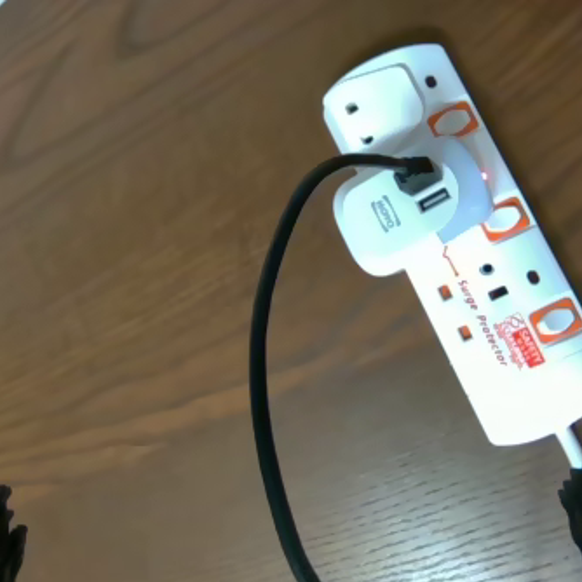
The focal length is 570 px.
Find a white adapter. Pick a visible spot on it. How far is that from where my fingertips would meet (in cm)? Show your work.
Where the fingertips would meet: at (268, 518), depth ≈ 9.5 cm
White adapter: at (452, 232), depth ≈ 25.2 cm
Ahead = object depth − fingertip depth = 25.2 − 9.5 = 15.7 cm
Right of the fingertips ≈ 8.1 cm
Down from the fingertips ≈ -7.0 cm
Straight-line distance = √(ahead² + right² + down²) = √(15.7² + 8.1² + (-7.0)²) = 19.0 cm
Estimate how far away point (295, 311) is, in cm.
34.0
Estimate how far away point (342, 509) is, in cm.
33.7
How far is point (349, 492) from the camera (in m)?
0.334
